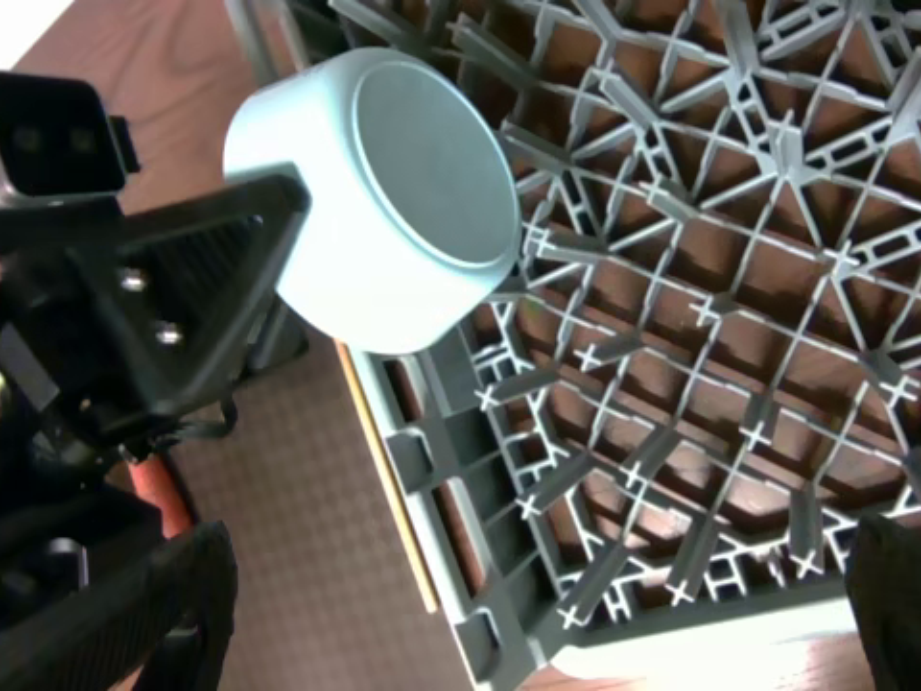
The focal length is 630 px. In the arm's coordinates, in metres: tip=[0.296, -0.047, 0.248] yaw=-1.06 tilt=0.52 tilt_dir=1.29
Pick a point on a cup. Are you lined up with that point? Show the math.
Cup: at (396, 202)
Where the gripper would land: (726, 382)
Offset right in the picture ≈ -0.087 m
Offset up in the picture ≈ 0.072 m
Picture right, in the arm's axes = (cos(yaw), sin(yaw)) = (cos(-1.06), sin(-1.06)) = (0.489, -0.872)
Picture up, in the arm's axes = (-sin(yaw), cos(yaw)) = (0.872, 0.489)
Move = offset right · picture right + offset up · picture up = -0.087 · (0.489, -0.872) + 0.072 · (0.872, 0.489) = (0.020, 0.111) m
Target = tip + move = (0.296, -0.047) + (0.020, 0.111) = (0.316, 0.064) m
Distance to move = √(0.020² + 0.111²) = 0.113 m
Lined up (within 0.02 m)? 0.113 ≥ 0.02, so no
